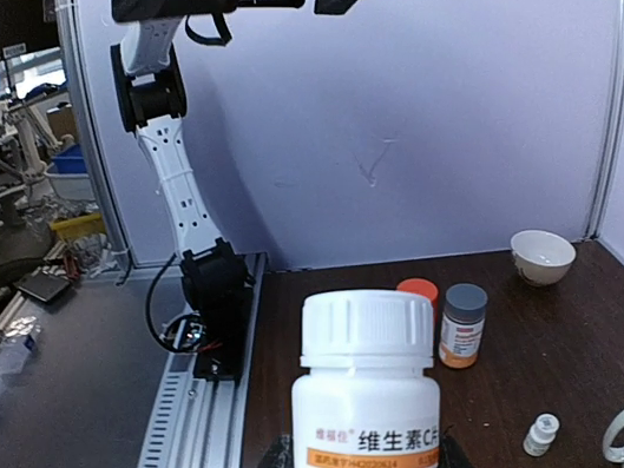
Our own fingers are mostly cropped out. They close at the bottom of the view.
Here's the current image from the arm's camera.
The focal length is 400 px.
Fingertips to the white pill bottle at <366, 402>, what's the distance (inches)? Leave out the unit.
1.3

